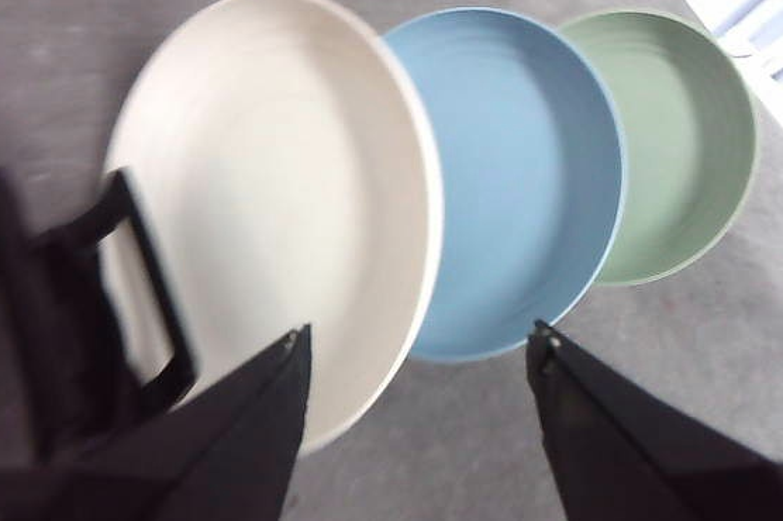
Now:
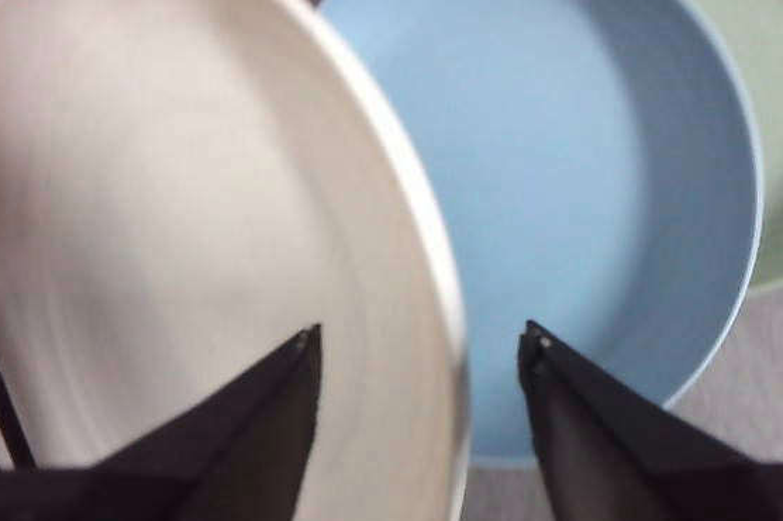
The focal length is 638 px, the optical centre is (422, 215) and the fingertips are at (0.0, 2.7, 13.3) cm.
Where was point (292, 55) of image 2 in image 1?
[368, 76]
